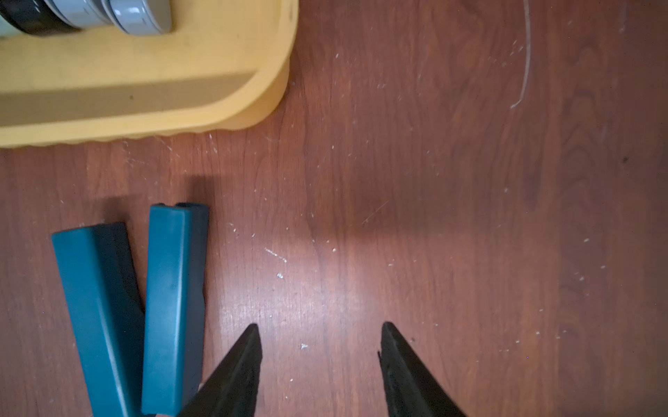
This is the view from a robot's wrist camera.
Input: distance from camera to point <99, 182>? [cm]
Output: About 17.6 cm.
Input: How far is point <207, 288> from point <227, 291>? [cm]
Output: About 1.5 cm.
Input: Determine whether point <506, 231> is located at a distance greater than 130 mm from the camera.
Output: yes
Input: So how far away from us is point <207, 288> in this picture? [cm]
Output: Approximately 18.1 cm.
